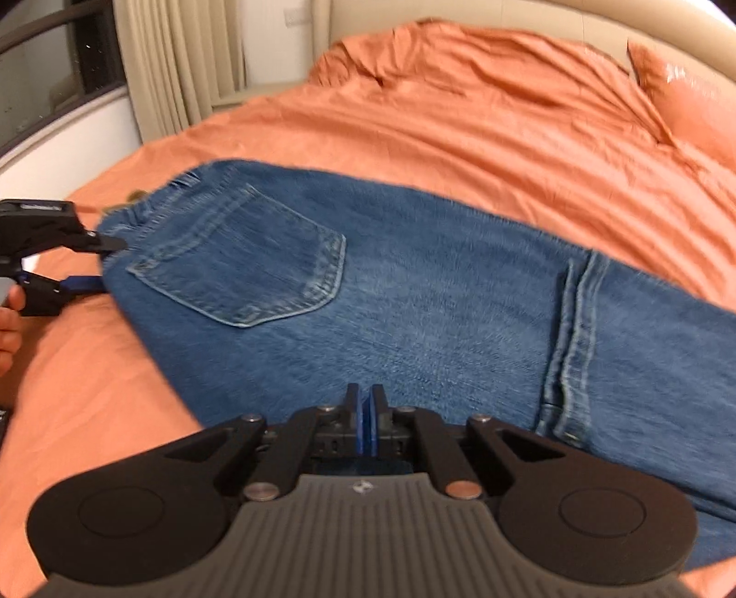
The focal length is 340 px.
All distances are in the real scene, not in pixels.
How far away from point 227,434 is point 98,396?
16.3 cm

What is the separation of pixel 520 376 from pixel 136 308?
0.818 ft

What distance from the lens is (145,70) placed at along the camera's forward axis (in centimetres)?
80.2

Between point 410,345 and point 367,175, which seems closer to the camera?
point 410,345

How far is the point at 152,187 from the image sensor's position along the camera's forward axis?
35.8 centimetres

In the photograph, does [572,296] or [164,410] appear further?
[572,296]

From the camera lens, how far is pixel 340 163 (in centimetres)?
35.6

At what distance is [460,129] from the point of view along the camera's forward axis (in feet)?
1.476

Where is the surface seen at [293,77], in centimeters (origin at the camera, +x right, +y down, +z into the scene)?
(-32.5, -106.6, 129.4)

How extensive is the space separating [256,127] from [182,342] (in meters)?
0.412

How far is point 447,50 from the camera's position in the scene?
2.089 ft

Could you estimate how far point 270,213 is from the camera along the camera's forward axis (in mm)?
274

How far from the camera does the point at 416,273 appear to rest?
0.777ft

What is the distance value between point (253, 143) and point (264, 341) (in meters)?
0.344

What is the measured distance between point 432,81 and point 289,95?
13.00 inches

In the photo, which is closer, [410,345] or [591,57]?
[410,345]

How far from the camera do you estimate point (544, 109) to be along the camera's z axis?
22.11 inches

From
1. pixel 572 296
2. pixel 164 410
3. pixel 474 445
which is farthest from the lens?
pixel 572 296

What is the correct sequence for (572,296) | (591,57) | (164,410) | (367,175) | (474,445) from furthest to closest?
(591,57) > (367,175) > (572,296) > (164,410) > (474,445)

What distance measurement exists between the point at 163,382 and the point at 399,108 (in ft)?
1.821

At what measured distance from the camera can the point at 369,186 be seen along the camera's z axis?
293 millimetres

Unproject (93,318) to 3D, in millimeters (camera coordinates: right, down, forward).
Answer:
(-220, 7, 215)

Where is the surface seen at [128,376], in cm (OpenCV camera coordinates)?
(-15.0, 4.3, 17.8)
